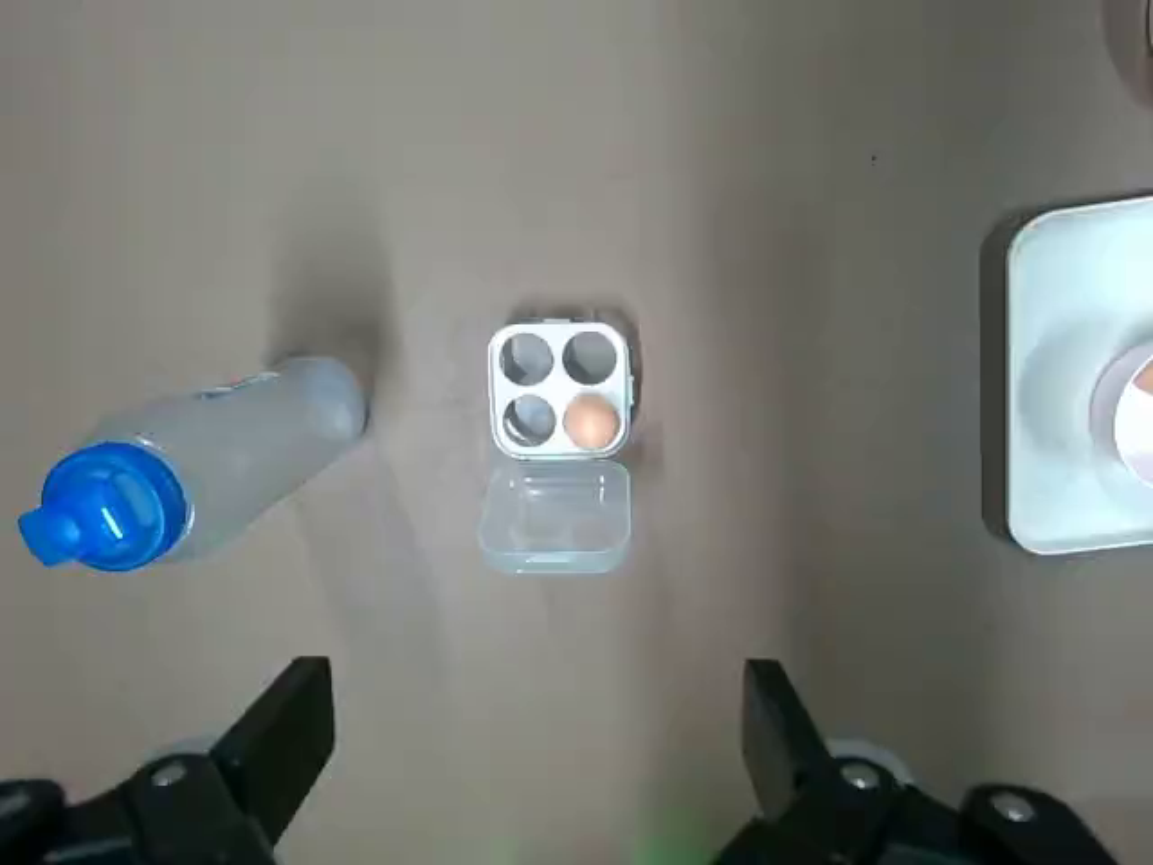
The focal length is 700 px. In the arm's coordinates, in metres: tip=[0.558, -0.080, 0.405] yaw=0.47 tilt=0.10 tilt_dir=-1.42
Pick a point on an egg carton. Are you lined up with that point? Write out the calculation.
Egg carton: at (557, 388)
Where the gripper would land: (591, 402)
Gap right in the picture: about -0.026 m
Gap up in the picture: about 0.010 m
Picture right, in the arm's axes = (cos(yaw), sin(yaw)) = (cos(0.47), sin(0.47)) = (0.892, 0.453)
Picture up, in the arm's axes = (-sin(yaw), cos(yaw)) = (-0.453, 0.892)
Move = gap right * picture right + gap up * picture up = -0.026 * (0.892, 0.453) + 0.010 * (-0.453, 0.892) = (-0.028, -0.003) m
New position = tip + move = (0.558, -0.080) + (-0.028, -0.003) = (0.530, -0.083) m
Distance to move = sqrt((-0.028)^2 + (-0.003)^2) = 0.028 m
Lined up (within 0.02 m)? 0.028 >= 0.02, so no
